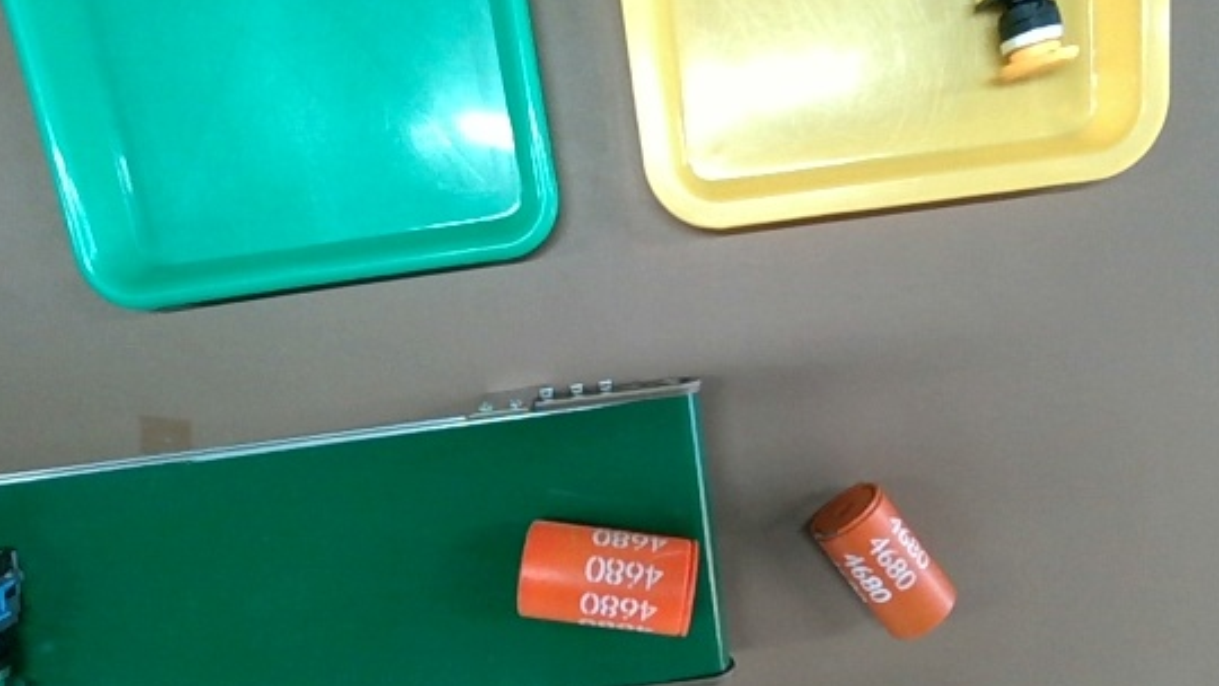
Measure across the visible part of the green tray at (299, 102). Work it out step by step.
Actual size ≈ 25.2 cm
Edge pixels: (34, 102), (531, 34)
Size in pixels = √((531 − 34)² + (102 − 34)²) = 502 px
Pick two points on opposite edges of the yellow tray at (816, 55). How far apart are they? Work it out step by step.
Actual size ≈ 26.8 cm
Edge pixels: (630, 57), (1168, 57)
Size in pixels = 1168 − 630 = 538 px
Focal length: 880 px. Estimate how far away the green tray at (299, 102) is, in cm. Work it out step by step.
Distance from the camera = focal length × actual size / size in pixels = 880 × 25.2 / 502 = 44.2 cm
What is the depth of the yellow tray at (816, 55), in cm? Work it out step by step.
Distance from the camera = focal length × actual size / size in pixels = 880 × 26.8 / 538 = 43.8 cm
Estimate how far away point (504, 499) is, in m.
0.436
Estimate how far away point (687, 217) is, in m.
0.444
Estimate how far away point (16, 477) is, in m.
0.438
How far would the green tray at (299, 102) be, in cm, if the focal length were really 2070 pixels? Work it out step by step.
Distance from the camera = focal length × actual size / size in pixels = 2070 × 25.2 / 502 = 103.9 cm
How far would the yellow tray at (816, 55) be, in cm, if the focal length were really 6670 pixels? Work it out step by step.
Distance from the camera = focal length × actual size / size in pixels = 6670 × 26.8 / 538 = 332.3 cm
